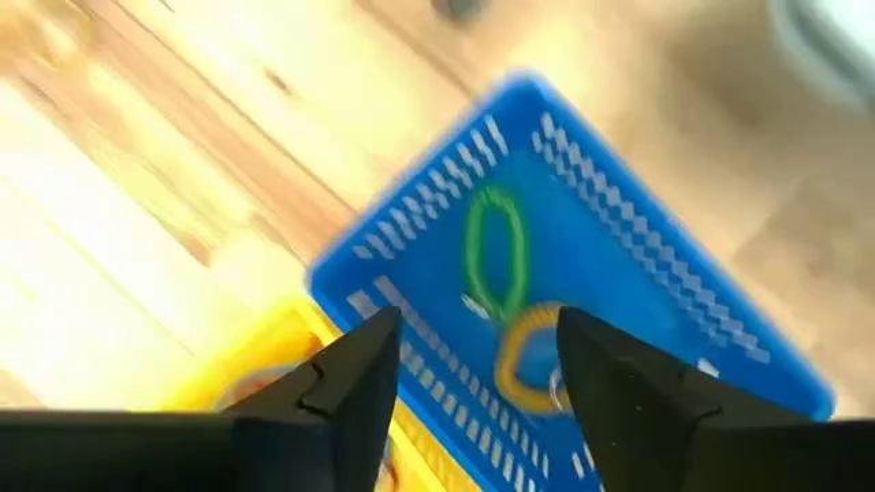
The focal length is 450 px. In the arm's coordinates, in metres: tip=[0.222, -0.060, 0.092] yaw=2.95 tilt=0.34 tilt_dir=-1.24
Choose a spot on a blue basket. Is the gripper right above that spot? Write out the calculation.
Blue basket: at (643, 234)
Spot straight below the gripper: (497, 272)
Gap right in the picture ≈ 0.054 m
Gap up in the picture ≈ 0.020 m
Picture right, in the arm's axes = (cos(yaw), sin(yaw)) = (cos(2.95), sin(2.95)) = (-0.982, 0.190)
Picture up, in the arm's axes = (-sin(yaw), cos(yaw)) = (-0.190, -0.982)
Move = gap right · picture right + gap up · picture up = 0.054 · (-0.982, 0.190) + 0.020 · (-0.190, -0.982) = (-0.057, -0.009) m
Goal = tip + move = (0.222, -0.060) + (-0.057, -0.009) = (0.165, -0.069) m
Distance to move = √((-0.057)² + (-0.009)²) = 0.058 m
Lined up (within 0.02 m)? 0.058 ≥ 0.02, so no
